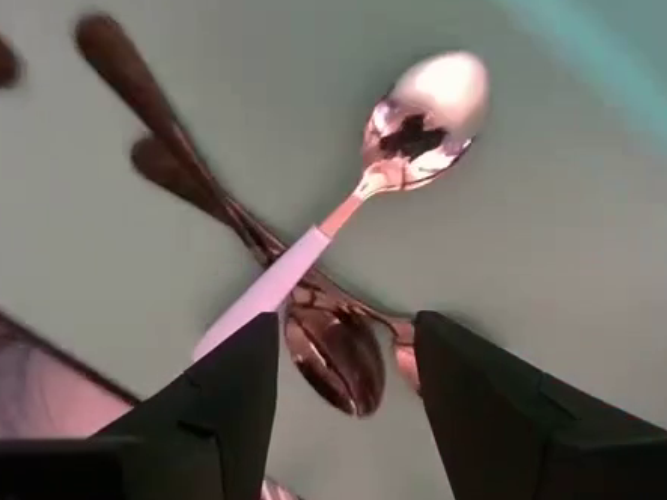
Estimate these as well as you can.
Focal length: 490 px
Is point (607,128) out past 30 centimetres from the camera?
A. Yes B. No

B

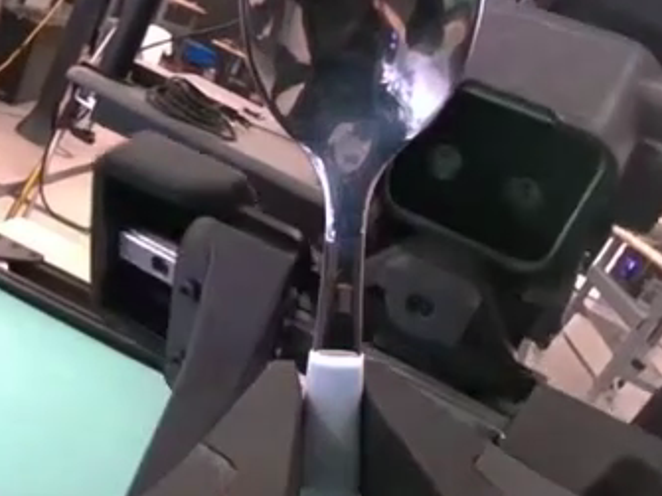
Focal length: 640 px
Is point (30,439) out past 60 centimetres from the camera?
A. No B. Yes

A

